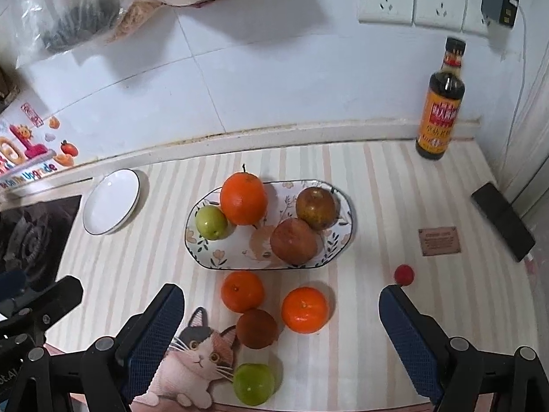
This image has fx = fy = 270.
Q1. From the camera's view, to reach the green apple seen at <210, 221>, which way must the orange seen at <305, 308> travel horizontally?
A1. left

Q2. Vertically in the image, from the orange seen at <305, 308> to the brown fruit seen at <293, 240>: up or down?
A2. up

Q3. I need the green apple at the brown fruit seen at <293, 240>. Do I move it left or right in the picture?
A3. right

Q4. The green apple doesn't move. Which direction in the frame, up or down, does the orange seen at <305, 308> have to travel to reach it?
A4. up

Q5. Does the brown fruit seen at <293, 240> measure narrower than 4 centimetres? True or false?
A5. false

